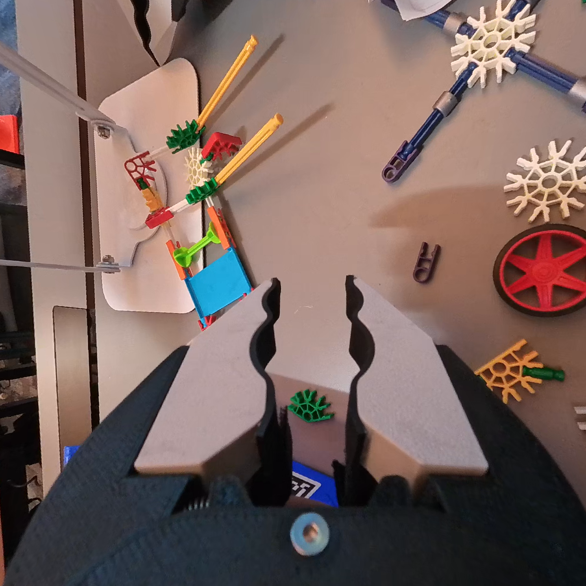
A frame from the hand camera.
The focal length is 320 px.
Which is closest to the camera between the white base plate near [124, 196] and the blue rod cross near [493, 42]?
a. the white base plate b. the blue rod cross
b
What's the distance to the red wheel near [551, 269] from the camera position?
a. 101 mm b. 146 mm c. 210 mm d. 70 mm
b
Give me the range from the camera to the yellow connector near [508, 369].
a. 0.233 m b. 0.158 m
b
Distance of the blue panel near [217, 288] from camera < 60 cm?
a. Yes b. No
a
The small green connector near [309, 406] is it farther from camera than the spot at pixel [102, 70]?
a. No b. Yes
a
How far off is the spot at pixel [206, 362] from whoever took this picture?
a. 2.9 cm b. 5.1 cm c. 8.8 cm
c
